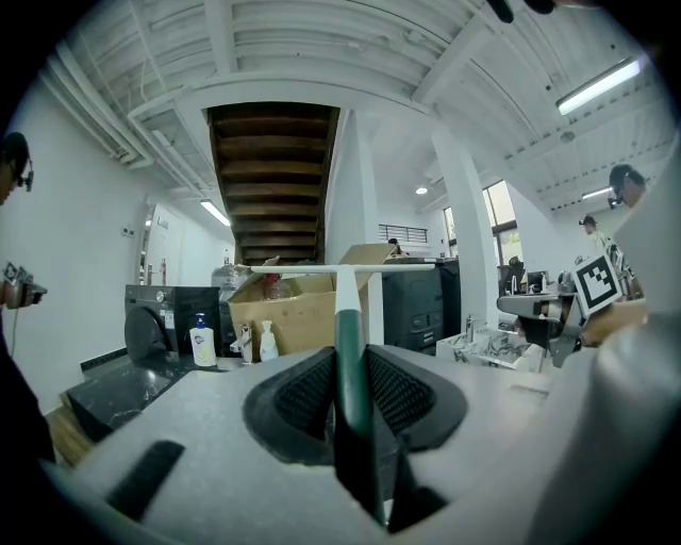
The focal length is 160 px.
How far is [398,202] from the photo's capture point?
6.56 m

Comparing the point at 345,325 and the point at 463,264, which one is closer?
the point at 345,325

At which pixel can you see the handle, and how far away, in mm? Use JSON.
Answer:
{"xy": [348, 358], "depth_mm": 96}

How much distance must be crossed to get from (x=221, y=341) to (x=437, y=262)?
192.0 centimetres

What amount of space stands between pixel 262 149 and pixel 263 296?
1.48 metres

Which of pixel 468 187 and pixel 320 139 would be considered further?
pixel 320 139

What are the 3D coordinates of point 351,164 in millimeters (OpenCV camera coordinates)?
(57, -874, 1184)

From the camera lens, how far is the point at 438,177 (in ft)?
15.61

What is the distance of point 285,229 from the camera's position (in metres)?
2.12

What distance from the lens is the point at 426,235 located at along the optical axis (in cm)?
649.0

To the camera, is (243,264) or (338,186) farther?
(243,264)

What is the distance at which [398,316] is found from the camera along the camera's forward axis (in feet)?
3.59

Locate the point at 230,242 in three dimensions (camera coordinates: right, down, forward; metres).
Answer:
(-2.944, -0.729, 3.603)

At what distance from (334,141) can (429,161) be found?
4192mm

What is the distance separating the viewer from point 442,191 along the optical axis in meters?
5.33

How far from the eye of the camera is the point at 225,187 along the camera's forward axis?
1.50m

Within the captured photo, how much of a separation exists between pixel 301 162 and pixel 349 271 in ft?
6.26

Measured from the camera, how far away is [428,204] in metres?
6.13

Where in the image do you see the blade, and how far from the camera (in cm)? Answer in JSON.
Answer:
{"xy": [342, 268], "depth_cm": 16.0}
